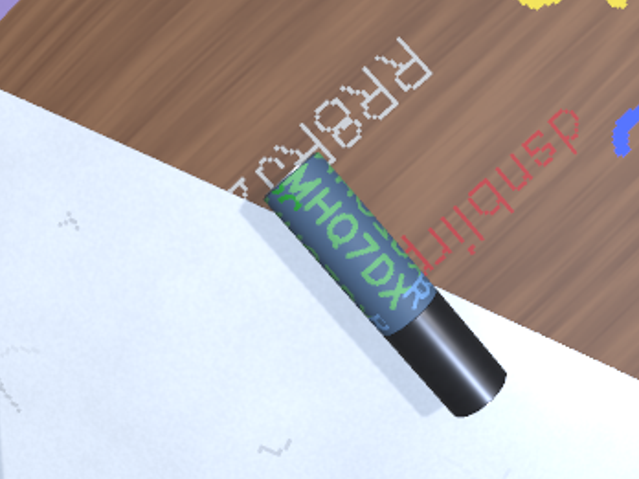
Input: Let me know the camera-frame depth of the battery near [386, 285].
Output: around 94 mm
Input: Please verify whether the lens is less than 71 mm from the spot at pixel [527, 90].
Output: no
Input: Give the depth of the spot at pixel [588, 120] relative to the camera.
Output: around 103 mm
